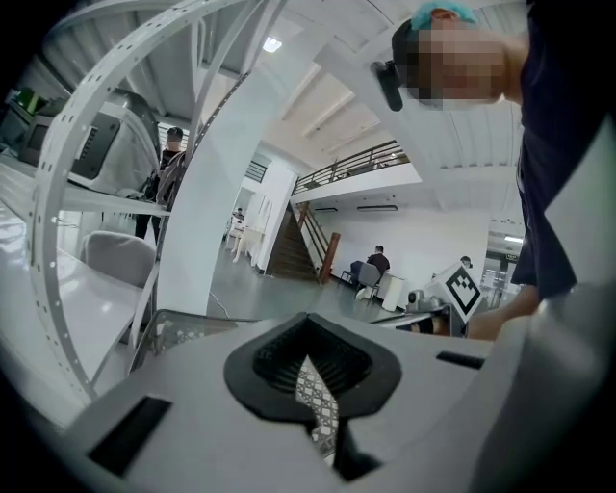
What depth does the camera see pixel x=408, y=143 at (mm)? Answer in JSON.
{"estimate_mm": 1248}
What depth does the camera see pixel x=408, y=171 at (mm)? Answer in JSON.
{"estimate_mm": 2035}
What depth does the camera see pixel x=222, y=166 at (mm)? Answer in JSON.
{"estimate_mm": 440}
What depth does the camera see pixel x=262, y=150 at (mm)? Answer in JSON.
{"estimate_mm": 4663}
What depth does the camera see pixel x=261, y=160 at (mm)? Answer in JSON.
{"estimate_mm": 4829}
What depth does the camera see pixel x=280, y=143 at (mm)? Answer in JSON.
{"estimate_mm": 4660}
